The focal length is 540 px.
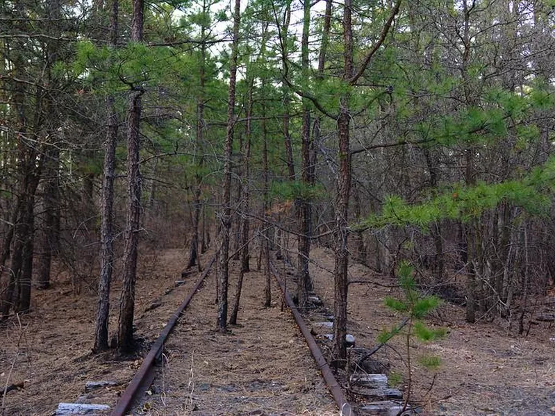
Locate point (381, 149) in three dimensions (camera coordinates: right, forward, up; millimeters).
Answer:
(2969, 15346, 1663)

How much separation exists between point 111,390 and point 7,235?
7512mm

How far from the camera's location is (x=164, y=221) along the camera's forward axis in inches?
1055

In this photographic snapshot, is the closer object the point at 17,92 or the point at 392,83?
the point at 392,83

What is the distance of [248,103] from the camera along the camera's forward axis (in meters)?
11.6

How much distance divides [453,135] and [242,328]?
540cm

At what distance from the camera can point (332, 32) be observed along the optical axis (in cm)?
988

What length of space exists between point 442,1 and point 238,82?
16.6 ft

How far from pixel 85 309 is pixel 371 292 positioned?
788 cm

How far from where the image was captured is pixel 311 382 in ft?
20.2

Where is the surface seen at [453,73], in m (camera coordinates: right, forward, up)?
(4.05, 12.42, 3.11)

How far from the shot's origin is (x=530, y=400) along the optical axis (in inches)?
242

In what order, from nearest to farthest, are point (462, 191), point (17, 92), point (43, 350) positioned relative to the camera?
point (462, 191) < point (43, 350) < point (17, 92)

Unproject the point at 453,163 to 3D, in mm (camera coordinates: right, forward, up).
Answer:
(4068, 12417, 1025)

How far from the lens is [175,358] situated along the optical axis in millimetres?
7316

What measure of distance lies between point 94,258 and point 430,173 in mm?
9032

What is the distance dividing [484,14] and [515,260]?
19.5 feet

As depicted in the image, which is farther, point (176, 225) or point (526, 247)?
point (176, 225)

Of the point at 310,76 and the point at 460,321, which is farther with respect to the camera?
the point at 460,321

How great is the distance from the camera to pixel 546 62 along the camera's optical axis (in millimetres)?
11973

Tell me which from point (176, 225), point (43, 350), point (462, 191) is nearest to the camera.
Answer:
point (462, 191)

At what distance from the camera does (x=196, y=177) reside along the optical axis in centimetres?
1537

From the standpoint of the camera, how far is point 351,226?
21.1ft
